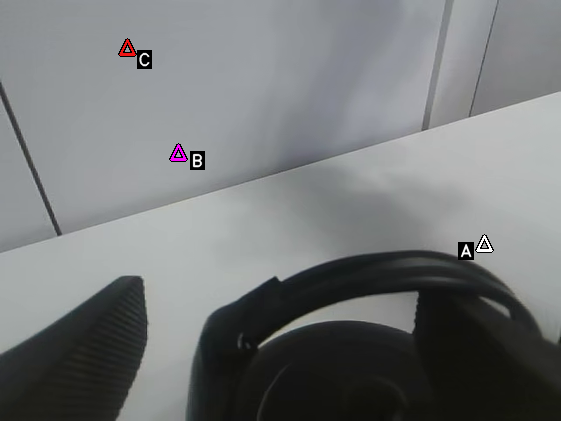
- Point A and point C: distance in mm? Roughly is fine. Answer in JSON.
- {"value_mm": 315}
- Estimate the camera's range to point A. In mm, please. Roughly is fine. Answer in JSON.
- {"value_mm": 429}
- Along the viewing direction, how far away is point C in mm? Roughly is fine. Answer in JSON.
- {"value_mm": 397}
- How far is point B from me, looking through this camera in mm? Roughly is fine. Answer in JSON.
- {"value_mm": 471}
